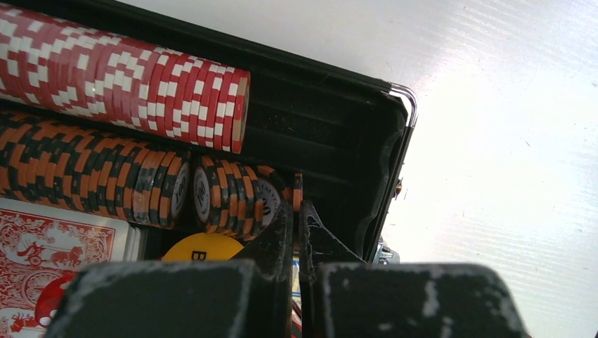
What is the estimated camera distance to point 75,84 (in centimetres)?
11.9

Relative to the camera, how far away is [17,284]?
14.7cm

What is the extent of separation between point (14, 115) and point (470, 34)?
0.24 m

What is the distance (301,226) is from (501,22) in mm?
183

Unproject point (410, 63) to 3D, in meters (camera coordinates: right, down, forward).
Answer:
(0.067, -0.065, 0.183)

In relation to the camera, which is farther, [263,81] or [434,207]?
[434,207]

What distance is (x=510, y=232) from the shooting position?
220 millimetres

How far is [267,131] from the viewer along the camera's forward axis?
15.7cm

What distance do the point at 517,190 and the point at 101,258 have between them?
26.3cm

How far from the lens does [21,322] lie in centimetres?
15.2

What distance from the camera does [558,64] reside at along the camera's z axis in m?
0.20

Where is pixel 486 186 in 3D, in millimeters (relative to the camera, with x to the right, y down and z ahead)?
(129, 11, 208)

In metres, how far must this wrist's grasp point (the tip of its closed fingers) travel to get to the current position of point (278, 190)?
0.01

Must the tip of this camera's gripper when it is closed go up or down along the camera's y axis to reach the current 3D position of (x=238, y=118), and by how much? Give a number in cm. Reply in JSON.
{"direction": "up", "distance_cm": 4.0}

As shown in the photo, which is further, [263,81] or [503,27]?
[503,27]

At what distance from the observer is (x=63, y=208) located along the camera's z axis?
5.27 inches

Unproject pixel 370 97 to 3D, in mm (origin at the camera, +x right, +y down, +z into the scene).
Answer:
(36, -37, 154)

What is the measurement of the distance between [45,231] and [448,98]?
23.3cm

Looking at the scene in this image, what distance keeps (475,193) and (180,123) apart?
193 mm

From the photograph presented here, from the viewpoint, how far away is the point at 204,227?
0.481 feet

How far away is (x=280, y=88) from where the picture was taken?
151 mm

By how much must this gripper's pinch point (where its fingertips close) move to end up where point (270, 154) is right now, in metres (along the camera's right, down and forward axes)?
(-0.014, -0.026, 0.011)

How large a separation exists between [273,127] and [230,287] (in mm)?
128

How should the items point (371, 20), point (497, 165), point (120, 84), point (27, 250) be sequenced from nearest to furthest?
1. point (120, 84)
2. point (27, 250)
3. point (371, 20)
4. point (497, 165)

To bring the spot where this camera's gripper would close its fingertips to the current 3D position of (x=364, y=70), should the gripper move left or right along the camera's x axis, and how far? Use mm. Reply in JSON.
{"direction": "right", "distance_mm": 40}

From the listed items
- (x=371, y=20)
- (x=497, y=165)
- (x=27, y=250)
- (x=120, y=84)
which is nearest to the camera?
(x=120, y=84)

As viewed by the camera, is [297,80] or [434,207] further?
[434,207]
